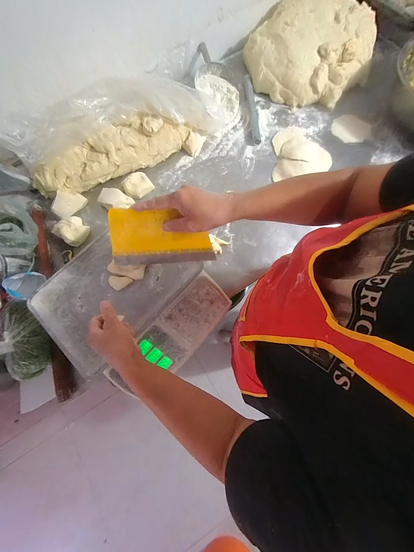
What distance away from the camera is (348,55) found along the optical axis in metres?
0.686

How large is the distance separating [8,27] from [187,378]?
4.547 ft

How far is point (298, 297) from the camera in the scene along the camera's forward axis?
10.67 inches

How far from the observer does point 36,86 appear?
584 millimetres

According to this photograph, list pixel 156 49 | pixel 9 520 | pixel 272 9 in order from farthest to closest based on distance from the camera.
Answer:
pixel 9 520
pixel 272 9
pixel 156 49

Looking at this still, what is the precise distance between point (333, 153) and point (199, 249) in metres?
0.603

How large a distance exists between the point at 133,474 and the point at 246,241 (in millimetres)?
1235

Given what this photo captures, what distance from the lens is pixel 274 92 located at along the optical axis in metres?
0.722

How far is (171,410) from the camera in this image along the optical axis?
0.993ft

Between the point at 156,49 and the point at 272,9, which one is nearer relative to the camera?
the point at 156,49

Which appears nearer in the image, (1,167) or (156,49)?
(1,167)

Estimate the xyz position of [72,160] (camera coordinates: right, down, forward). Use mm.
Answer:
(-391, -333, 614)

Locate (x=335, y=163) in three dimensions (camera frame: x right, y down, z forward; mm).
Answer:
(406, -354, 666)

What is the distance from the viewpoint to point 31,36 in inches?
20.45

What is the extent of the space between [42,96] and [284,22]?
787mm

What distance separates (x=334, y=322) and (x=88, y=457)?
1.438 m

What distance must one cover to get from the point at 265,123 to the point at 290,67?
174 millimetres

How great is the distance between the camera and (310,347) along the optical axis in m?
0.223

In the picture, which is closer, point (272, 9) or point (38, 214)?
point (38, 214)

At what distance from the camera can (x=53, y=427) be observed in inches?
44.72

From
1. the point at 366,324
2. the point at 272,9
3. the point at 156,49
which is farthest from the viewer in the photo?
the point at 272,9

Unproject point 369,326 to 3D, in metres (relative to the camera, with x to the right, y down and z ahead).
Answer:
(0.135, 0.042, 0.176)

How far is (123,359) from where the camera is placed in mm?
320
